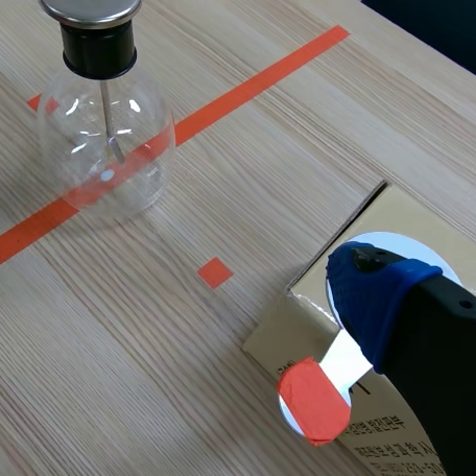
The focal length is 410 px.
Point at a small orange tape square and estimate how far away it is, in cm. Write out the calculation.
Position in the image: (214, 271)
Endpoints: (205, 264), (224, 282)
Size in the image = √((224 - 205)² + (282 - 264)²) = 26 px
True size ≈ 1.9 cm
Depth = focal length × true size / size in the image = 410 × 1.9 / 26 = 30.0 cm
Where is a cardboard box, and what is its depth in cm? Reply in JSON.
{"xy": [386, 437], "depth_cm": 20.2}
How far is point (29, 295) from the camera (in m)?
0.280
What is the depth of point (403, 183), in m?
0.355
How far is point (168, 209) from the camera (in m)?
0.323
